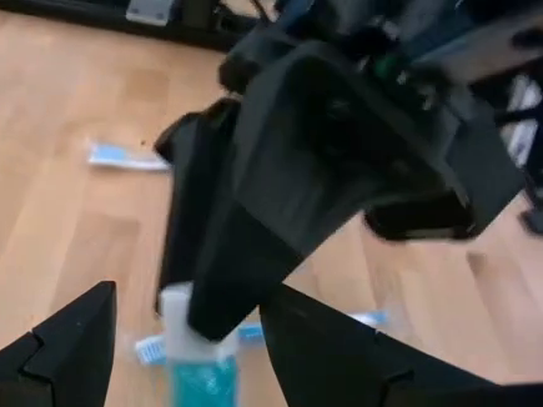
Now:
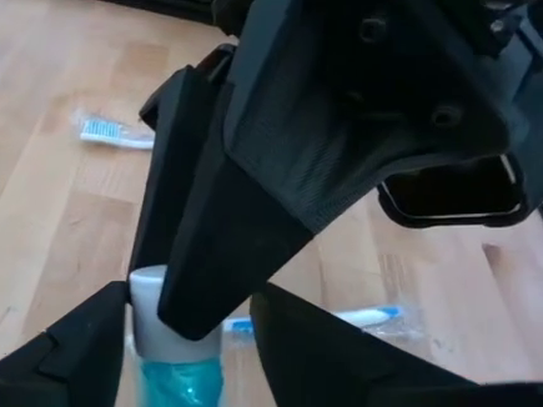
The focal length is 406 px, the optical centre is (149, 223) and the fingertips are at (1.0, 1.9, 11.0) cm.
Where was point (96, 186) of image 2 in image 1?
[105, 207]
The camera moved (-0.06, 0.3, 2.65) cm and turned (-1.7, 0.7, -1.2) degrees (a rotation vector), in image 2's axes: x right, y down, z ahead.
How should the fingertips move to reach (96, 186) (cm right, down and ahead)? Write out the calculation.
Same point in image 1: (105, 207)
Lens distortion: small
Corrected for the turn = (105, 207) rotated by (1.7, -0.7, 1.2) degrees = (100, 194)
Parallax in y = 194 - 186 = 8 px, too small to triangulate
Depth by eye ≈ 30.2 cm
Right of the camera = (x - centre x) * depth / focal length = (96 - 149) * 30.2 / 406 = -3.9 cm
Down from the camera = (y - centre y) * depth / focal length = (186 - 223) * 30.2 / 406 = -2.8 cm
Offset = (right, down, depth) - fingertips = (-3.9, -2.8, 30.2) - (1.0, 1.9, 11.0) = (-4.9, -4.7, 19.2) cm
Between the fingers? no
